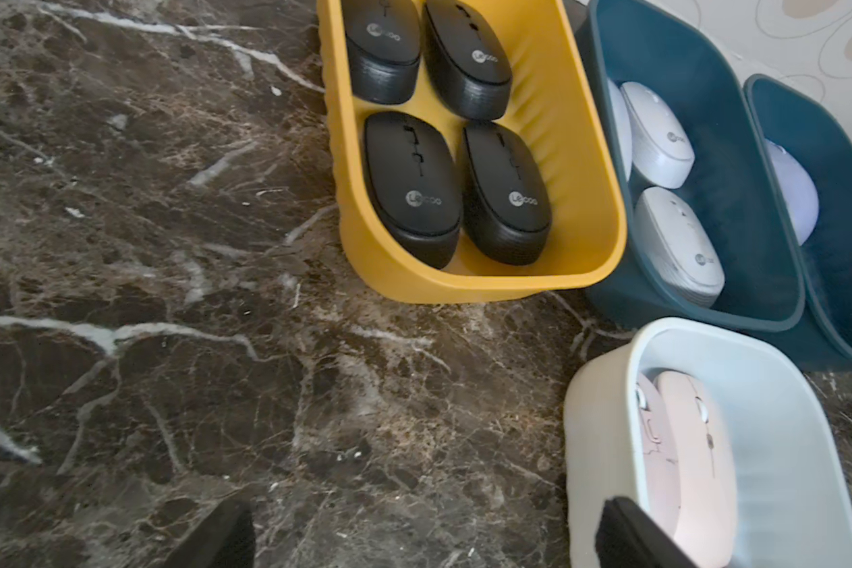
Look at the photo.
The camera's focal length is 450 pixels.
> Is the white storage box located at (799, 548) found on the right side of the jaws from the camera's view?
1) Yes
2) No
1
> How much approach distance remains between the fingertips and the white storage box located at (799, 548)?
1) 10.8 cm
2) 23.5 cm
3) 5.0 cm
1
